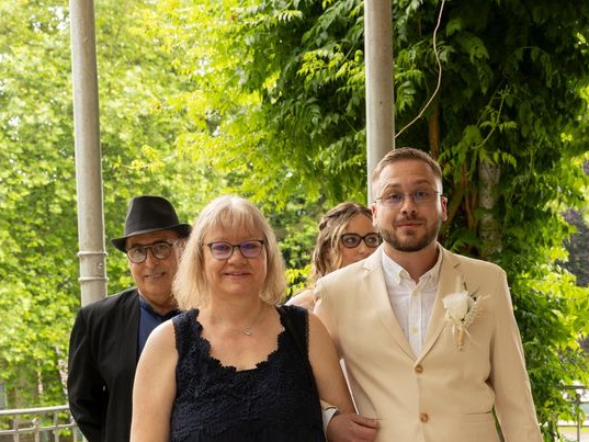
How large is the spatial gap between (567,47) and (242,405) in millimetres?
3805

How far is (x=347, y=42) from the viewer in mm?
5420

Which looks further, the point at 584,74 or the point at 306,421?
the point at 584,74

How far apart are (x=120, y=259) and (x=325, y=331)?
41.2ft

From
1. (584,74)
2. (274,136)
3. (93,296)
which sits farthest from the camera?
(274,136)

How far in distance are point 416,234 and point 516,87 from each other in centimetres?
299

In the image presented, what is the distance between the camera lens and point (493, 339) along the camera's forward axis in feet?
8.00

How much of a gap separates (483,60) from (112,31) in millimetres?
11231

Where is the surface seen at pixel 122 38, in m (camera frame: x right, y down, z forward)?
(-2.86, -3.02, 15.26)

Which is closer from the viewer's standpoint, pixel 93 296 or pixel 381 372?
pixel 381 372

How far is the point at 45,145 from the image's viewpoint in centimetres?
1388

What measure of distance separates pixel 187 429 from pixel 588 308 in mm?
4213

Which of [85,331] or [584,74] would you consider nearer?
[85,331]

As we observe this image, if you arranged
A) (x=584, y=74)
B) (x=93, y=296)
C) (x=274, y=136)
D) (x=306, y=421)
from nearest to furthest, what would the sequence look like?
(x=306, y=421)
(x=93, y=296)
(x=584, y=74)
(x=274, y=136)

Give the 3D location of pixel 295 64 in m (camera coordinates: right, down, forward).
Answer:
(0.01, -0.99, 5.77)

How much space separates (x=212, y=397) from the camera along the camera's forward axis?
7.31ft

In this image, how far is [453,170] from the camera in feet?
17.3

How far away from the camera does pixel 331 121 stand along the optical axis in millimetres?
5625

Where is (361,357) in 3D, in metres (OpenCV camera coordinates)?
(0.18, 0.36, 2.40)

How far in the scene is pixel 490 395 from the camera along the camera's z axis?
7.83 ft

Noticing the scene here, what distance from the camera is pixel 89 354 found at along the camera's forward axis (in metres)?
3.13

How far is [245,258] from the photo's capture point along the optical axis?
2272mm

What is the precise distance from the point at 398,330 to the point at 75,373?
4.26ft
